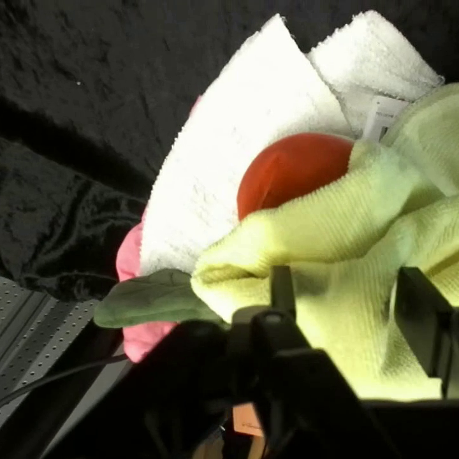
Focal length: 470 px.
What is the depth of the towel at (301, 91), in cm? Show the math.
Actual span ≈ 17.1 cm
Endpoints: (149, 207), (390, 24)
Apparent span = √((390 - 149)² + (207 - 24)²) = 303 px
Depth = focal length × actual span / apparent span = 470 × 17.1 / 303 = 26.5 cm
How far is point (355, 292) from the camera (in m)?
0.168
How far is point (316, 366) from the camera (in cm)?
9.8
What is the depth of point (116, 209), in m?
0.359
